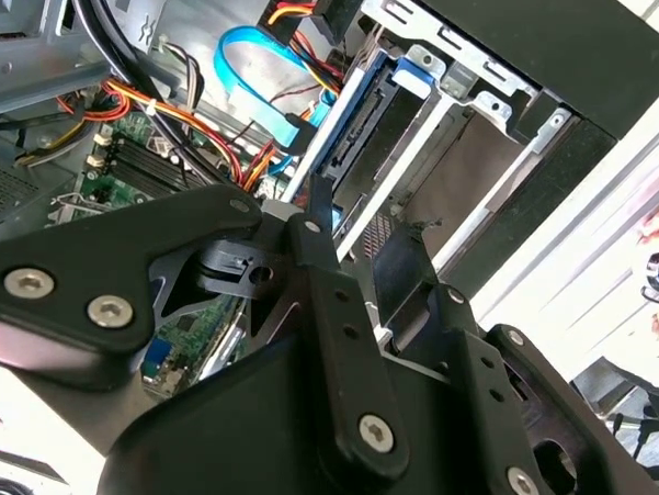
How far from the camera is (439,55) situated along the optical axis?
179mm

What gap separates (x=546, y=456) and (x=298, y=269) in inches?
2.79

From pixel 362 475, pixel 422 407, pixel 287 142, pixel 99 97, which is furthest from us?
pixel 99 97

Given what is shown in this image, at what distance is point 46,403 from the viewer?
0.06 metres

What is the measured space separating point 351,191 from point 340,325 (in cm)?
14.0

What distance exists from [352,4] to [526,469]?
0.15 m

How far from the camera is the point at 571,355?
1.485 feet

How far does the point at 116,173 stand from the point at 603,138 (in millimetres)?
340

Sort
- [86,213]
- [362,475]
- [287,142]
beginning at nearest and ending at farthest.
[362,475] → [287,142] → [86,213]

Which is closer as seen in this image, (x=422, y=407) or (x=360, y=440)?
(x=360, y=440)

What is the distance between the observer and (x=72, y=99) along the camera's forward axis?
0.30 m

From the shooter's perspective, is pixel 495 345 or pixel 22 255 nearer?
pixel 22 255

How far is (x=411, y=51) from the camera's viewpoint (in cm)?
17.7

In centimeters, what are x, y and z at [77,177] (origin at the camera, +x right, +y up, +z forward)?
(-22.1, 6.2, 37.7)

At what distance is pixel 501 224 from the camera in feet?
0.64

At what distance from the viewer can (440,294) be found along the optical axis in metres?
0.12

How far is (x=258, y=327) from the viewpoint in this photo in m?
0.11

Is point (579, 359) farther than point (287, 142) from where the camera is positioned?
Yes

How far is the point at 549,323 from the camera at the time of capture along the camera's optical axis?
1.426 feet

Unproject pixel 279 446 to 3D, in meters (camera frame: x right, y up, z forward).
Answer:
(-0.007, -0.029, 0.062)

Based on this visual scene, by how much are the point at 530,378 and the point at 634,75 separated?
5.15 inches

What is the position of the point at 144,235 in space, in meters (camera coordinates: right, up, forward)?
(-0.036, 0.002, 0.084)

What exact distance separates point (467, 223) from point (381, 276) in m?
0.07
